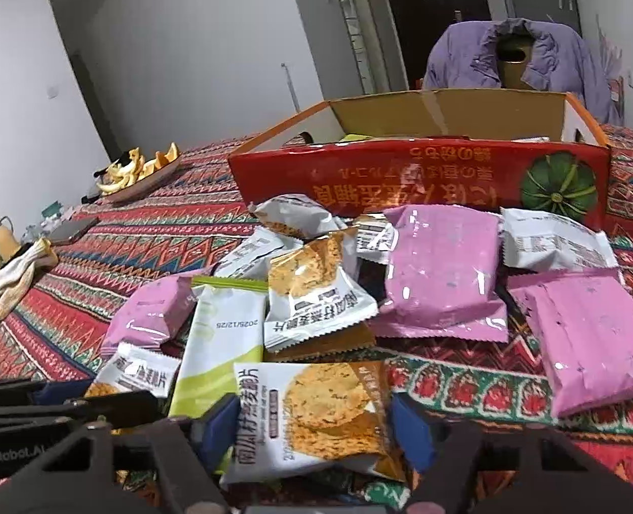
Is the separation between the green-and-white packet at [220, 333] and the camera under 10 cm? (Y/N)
N
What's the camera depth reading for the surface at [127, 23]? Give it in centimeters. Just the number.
287
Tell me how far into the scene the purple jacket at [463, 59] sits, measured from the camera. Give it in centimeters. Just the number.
99
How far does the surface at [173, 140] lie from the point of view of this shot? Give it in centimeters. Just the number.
360
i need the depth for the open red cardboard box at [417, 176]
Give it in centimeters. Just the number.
27
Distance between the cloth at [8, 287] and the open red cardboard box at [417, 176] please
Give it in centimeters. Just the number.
56
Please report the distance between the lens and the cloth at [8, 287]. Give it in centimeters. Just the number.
42
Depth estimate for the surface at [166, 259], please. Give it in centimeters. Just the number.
36
